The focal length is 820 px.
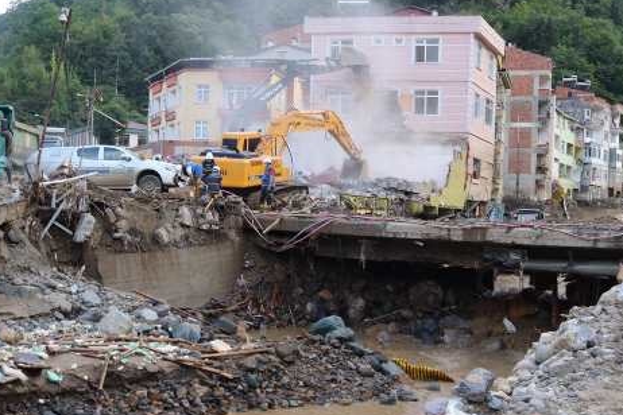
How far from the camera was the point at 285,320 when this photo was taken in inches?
734

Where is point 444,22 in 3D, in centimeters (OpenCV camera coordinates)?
(633, -883, 3866)

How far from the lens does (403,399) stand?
12.8 metres

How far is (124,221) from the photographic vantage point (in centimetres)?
1736

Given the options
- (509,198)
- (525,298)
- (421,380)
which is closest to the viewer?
(421,380)

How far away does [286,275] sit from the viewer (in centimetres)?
1989

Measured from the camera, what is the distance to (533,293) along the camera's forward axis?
18.8m

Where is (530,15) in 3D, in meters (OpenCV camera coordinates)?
(20.57, -18.04, 76.02)

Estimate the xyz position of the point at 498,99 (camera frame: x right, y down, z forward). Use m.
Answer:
(10.94, -6.36, 47.48)

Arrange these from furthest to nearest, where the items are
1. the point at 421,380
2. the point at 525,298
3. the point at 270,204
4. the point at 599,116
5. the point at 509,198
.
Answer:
the point at 599,116 → the point at 509,198 → the point at 270,204 → the point at 525,298 → the point at 421,380

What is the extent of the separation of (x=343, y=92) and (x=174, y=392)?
2972cm

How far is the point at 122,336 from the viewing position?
11.4m

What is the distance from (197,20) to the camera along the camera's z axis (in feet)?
260

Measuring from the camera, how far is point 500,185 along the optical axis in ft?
163

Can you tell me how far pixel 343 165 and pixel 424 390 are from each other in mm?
16236

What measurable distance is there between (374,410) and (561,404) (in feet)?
21.1

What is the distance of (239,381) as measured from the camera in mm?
11665

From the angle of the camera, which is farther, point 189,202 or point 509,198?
point 509,198

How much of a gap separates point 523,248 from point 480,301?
87.3 inches

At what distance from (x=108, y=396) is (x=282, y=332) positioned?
7.94 meters

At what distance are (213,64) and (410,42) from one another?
1465 centimetres

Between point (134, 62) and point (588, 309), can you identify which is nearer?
point (588, 309)

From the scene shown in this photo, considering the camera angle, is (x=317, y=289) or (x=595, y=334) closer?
(x=595, y=334)
